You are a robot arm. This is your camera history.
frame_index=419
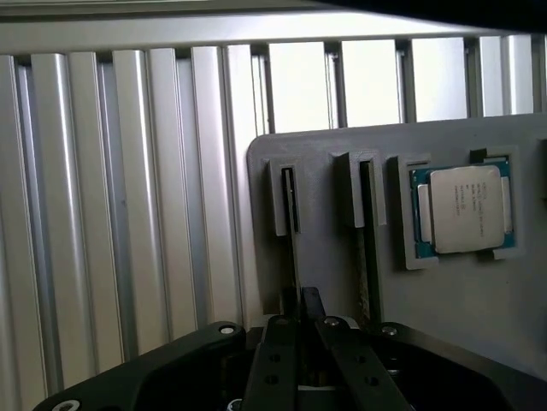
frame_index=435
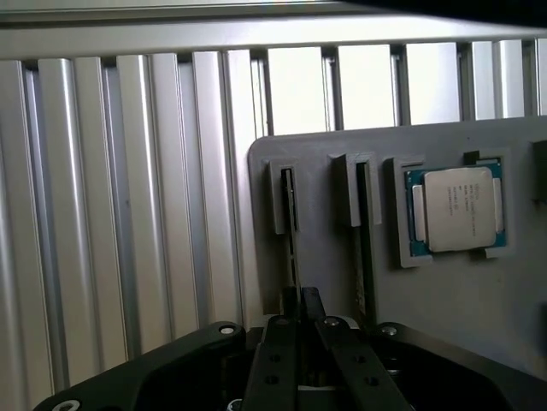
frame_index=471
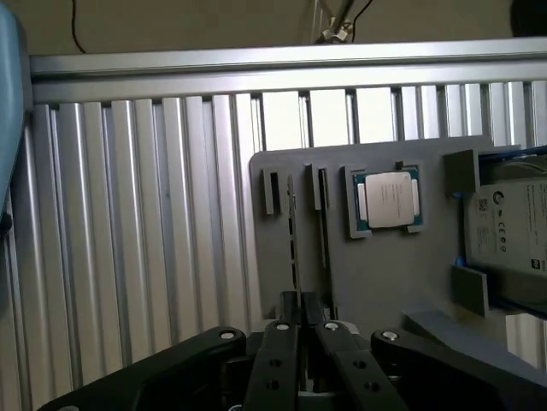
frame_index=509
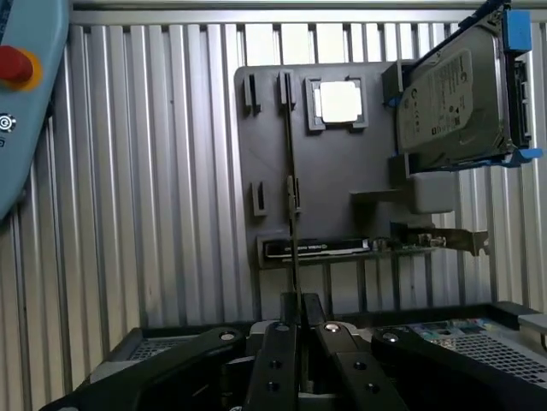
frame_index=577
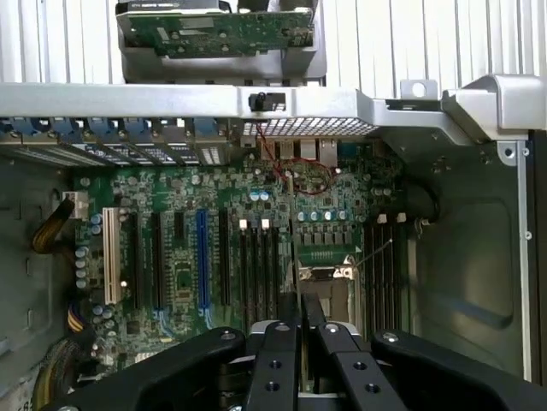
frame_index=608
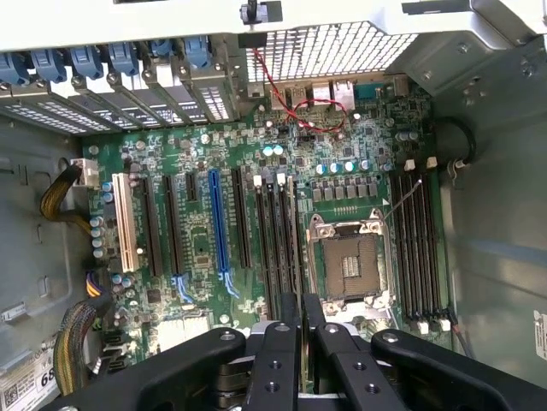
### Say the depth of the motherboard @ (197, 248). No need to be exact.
12 inches.

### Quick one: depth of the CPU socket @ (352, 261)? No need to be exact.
12 inches.

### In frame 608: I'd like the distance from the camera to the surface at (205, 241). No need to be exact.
12 inches.

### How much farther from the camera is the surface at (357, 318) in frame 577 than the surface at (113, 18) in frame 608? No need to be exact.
7 inches.

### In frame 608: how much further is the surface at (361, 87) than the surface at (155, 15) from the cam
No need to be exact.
6 inches.

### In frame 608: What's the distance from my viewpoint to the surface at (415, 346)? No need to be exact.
4 inches.

